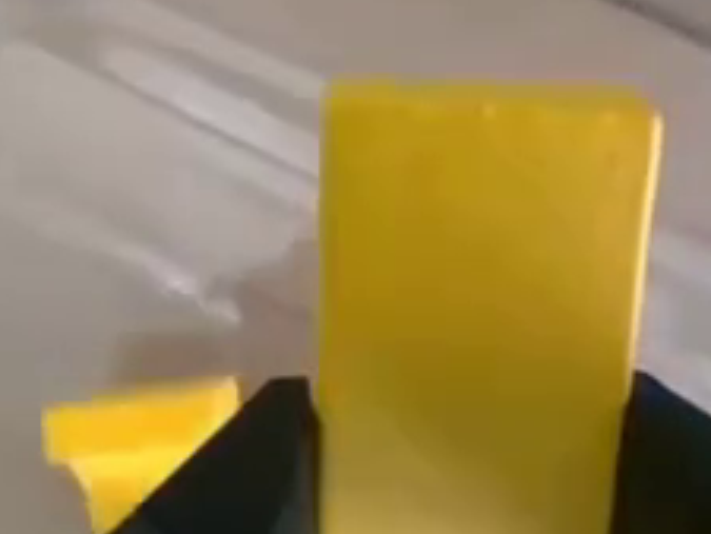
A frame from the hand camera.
**What distance is the spot at pixel (393, 412) from the camera at?**
3.5 inches

**What distance is the spot at pixel (105, 418) from the camera at?**
7.1 inches

**What distance is the spot at pixel (431, 526) from the camera at?**
3.5 inches

**What distance is the spot at pixel (311, 52) from the camera at?**
7.8 inches

**What distance is the spot at pixel (690, 39) from the camera at?**
7.8 inches

**What distance is the spot at pixel (61, 184) from the camera at?**
7.7 inches

**distance from camera to the spot at pixel (684, 273)?**
7.8 inches

